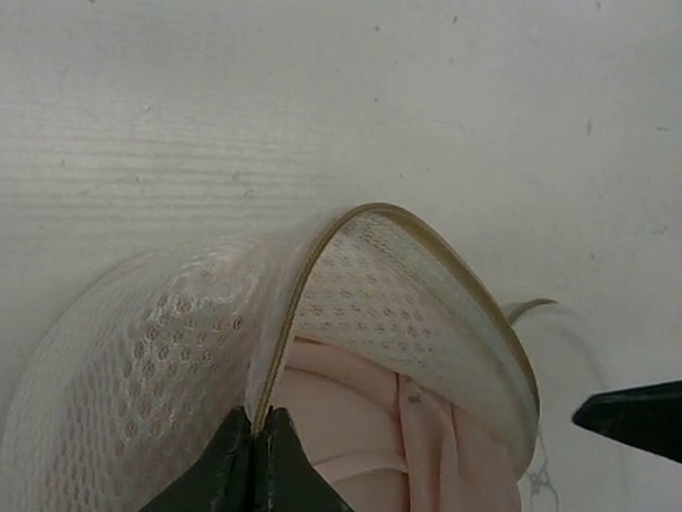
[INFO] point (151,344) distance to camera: 5.2 in
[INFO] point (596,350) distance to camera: 13.8 in
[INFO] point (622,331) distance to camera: 14.3 in
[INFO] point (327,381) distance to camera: 6.5 in
